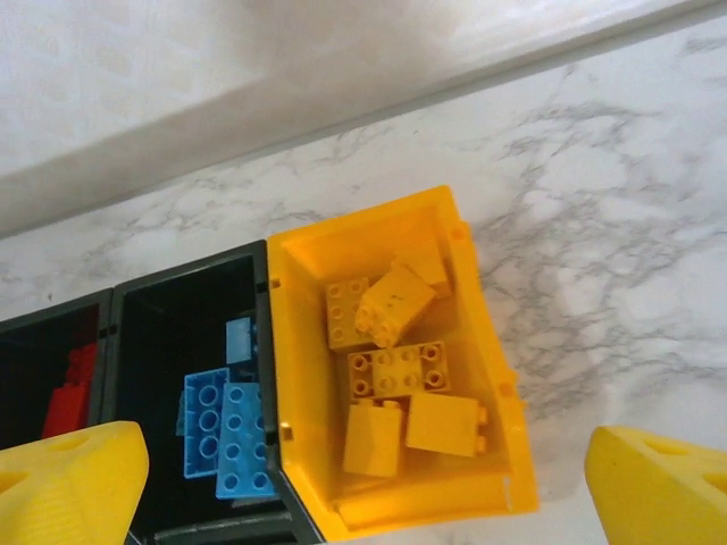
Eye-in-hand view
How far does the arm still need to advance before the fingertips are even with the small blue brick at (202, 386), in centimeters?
16.9 cm
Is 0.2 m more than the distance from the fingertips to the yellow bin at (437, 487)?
yes
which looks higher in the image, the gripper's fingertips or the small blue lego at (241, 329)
the small blue lego at (241, 329)
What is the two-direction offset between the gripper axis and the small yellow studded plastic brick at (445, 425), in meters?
right 0.045 m, down 0.113 m
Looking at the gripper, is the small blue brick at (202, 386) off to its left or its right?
left
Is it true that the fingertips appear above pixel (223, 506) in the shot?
yes
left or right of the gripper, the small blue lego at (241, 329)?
left
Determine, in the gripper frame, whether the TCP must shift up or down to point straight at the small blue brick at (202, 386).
down
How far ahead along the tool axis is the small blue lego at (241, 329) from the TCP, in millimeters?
204 mm
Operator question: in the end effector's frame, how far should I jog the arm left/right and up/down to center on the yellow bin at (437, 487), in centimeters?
right 3.8 cm, down 12.8 cm
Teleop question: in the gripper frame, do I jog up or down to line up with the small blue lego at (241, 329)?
down
